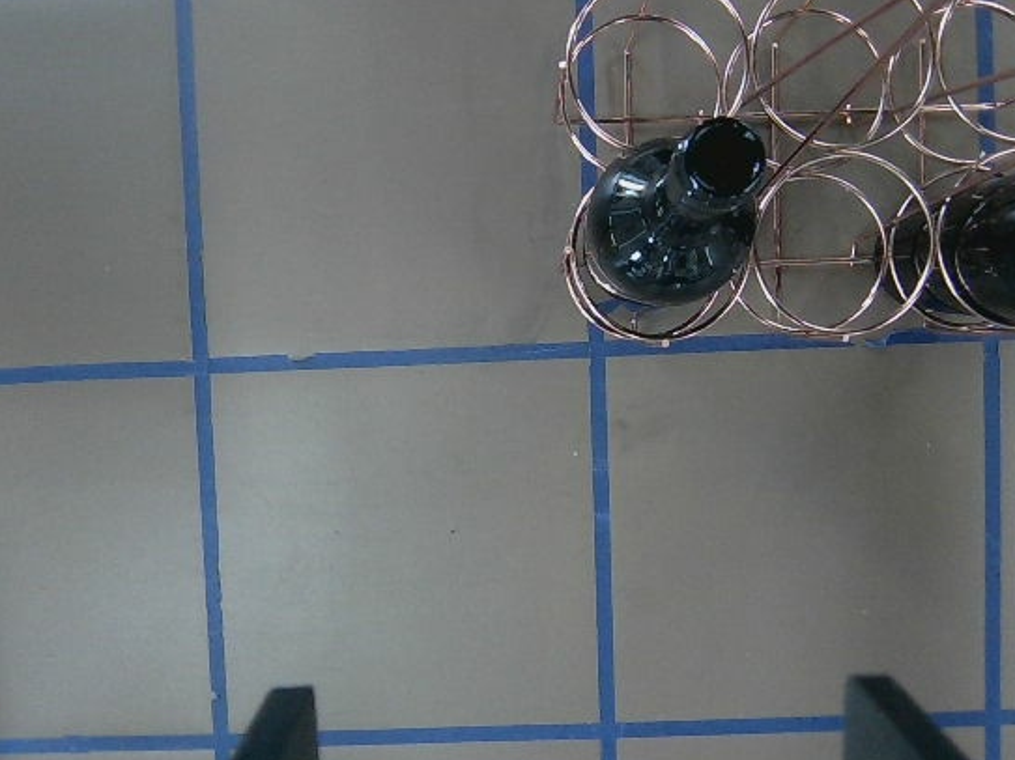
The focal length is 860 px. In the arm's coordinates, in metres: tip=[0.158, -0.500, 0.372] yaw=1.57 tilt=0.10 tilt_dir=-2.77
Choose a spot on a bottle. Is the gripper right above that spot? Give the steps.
Bottle: at (642, 208)
Where the gripper would land: (555, 474)
Offset right in the image: about 0.035 m
Offset up in the image: about 0.126 m
Image right, in the arm's axes = (cos(yaw), sin(yaw)) = (cos(1.57), sin(1.57)) = (0.001, 1.000)
Image up, in the arm's axes = (-sin(yaw), cos(yaw)) = (-1.000, 0.001)
Move = offset right * image right + offset up * image up = 0.035 * (0.001, 1.000) + 0.126 * (-1.000, 0.001) = (-0.126, 0.035) m
New position = tip + move = (0.158, -0.500) + (-0.126, 0.035) = (0.032, -0.465) m
Length of the move = sqrt((-0.126)^2 + 0.035^2) = 0.131 m
Lined up (within 0.02 m)? 0.131 >= 0.02, so no
